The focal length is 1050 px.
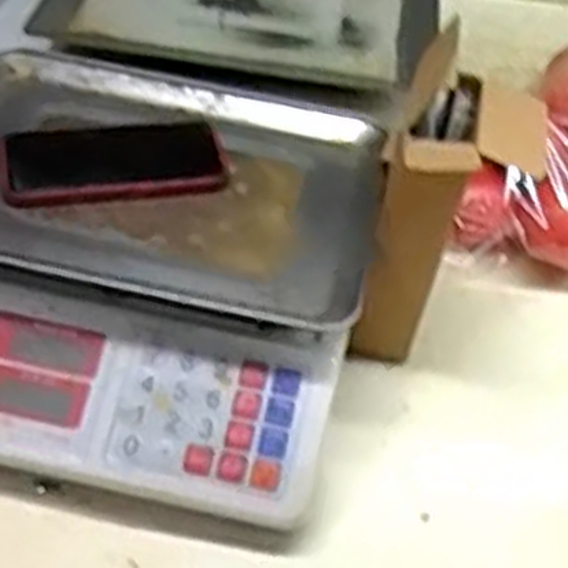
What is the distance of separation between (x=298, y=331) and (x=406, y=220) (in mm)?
103

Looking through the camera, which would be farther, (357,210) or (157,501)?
(357,210)

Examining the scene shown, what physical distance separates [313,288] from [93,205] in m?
0.170

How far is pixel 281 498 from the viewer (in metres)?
0.679

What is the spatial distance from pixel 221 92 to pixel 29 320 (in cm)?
25.7

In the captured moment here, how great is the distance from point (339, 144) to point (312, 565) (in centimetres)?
31.4

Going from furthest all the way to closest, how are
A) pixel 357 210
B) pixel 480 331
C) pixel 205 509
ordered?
pixel 480 331 → pixel 357 210 → pixel 205 509

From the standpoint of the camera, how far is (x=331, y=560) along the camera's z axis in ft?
2.251

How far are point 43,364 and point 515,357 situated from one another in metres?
0.372

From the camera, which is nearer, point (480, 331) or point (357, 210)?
point (357, 210)

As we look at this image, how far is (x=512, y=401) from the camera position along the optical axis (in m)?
0.812

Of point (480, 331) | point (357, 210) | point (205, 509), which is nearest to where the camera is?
point (205, 509)

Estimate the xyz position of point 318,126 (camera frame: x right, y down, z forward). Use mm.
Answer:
(28, -125, 828)

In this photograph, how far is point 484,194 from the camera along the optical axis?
869mm

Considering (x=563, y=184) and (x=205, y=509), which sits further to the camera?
(x=563, y=184)

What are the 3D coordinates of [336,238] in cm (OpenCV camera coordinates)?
(3.7, -3.3, 74.3)

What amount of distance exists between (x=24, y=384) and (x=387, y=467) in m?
0.251

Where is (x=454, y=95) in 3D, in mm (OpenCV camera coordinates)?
(119, -132, 723)

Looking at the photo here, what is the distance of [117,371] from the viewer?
0.694m

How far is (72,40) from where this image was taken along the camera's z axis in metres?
0.893

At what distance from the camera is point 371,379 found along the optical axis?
2.607ft

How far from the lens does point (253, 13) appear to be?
0.955m

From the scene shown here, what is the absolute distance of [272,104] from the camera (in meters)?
0.846
